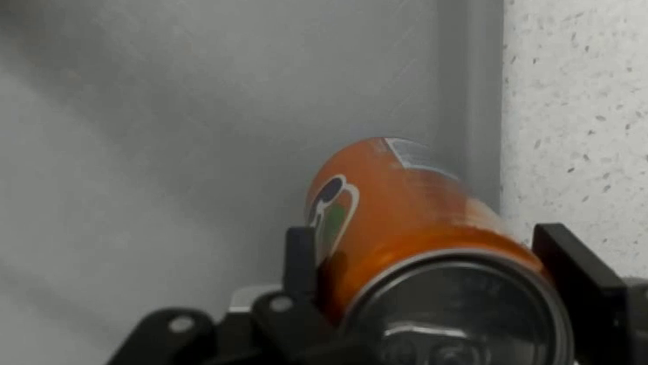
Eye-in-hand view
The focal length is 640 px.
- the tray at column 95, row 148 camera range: 0.253m.
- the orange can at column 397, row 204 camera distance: 0.156m.
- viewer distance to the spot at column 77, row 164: 0.255m.
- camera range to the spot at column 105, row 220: 0.263m.
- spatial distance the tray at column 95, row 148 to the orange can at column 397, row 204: 0.147m.
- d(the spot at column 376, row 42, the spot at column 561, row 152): 0.085m.
